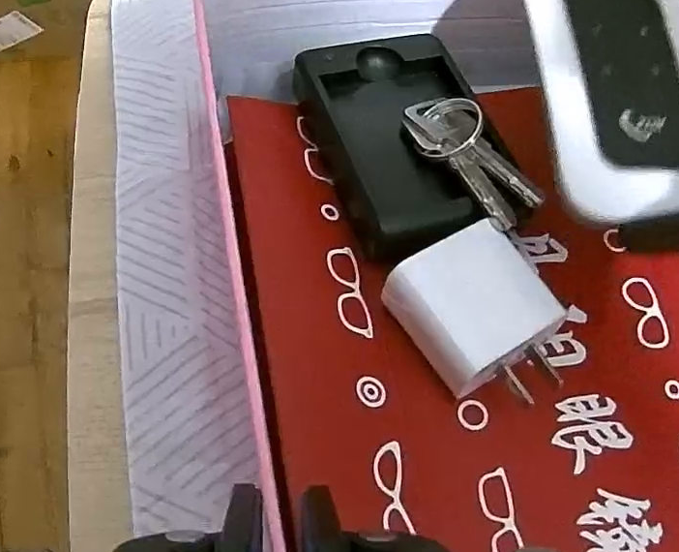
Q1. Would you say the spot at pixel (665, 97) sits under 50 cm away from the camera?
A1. yes

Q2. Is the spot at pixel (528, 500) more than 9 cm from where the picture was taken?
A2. yes

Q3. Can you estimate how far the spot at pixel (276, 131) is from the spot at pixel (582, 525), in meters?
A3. roughly 0.170 m

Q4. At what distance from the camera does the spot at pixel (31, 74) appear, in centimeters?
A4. roughly 124.5 cm

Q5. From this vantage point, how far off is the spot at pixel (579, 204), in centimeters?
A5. roughly 20.1 cm

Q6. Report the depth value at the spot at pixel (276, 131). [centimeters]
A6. roughly 26.0 cm

